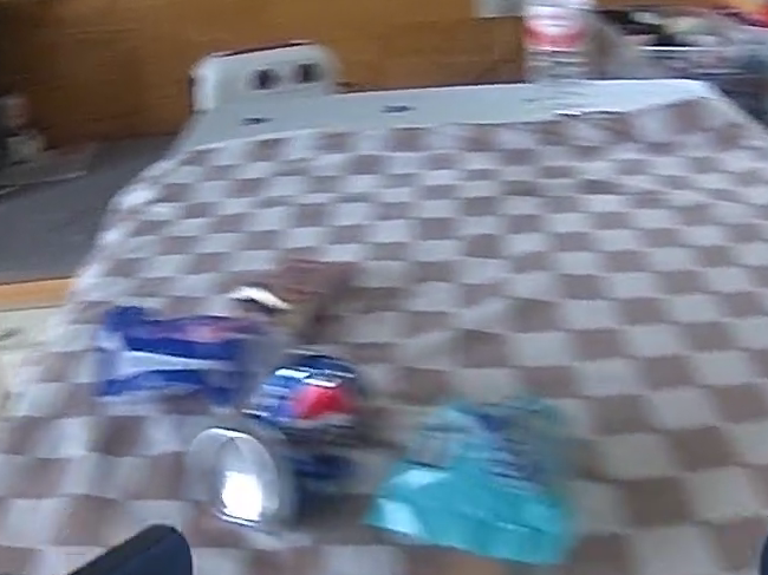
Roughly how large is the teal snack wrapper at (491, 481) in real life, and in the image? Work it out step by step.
Actual span ≈ 8.8 cm
Edge pixels: (385, 481), (566, 481)
Span in pixels = 566 − 385 = 181 px
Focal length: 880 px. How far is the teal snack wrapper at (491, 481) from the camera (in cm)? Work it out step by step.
Depth = focal length × actual span ÷ span in pixels = 880 × 8.8 ÷ 181 = 42.8 cm
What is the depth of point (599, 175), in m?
0.845
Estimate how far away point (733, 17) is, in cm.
157.7
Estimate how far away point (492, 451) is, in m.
0.402
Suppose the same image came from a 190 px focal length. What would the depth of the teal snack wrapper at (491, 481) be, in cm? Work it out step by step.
Depth = focal length × actual span ÷ span in pixels = 190 × 8.8 ÷ 181 = 9.2 cm
